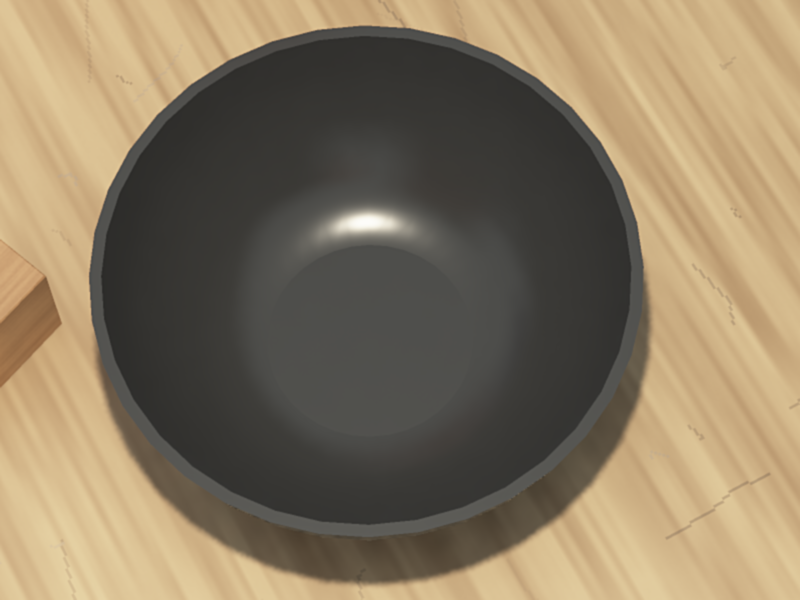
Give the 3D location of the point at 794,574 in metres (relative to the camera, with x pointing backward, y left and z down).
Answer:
(-0.679, -0.099, 0.069)

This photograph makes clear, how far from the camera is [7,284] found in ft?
2.217

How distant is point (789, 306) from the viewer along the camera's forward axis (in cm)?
70.7

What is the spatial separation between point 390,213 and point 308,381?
0.167ft

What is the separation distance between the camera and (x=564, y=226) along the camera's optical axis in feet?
2.261

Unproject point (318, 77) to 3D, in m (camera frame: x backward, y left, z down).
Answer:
(-0.693, 0.021, -0.057)

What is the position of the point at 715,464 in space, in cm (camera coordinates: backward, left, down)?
(-69.0, -8.0, 4.2)

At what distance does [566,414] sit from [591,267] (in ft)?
0.131

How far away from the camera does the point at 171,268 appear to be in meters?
0.690

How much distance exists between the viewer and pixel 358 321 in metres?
0.702

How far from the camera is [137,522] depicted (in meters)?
0.686

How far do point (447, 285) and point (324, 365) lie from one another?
0.039m

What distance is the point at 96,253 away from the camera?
66.1 centimetres

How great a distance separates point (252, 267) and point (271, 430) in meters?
0.045

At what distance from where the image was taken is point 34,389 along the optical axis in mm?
700

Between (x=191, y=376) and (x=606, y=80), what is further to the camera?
(x=606, y=80)

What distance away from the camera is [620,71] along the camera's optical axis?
73.3 cm

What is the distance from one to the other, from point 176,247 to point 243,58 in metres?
0.052

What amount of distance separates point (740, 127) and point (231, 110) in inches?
5.46
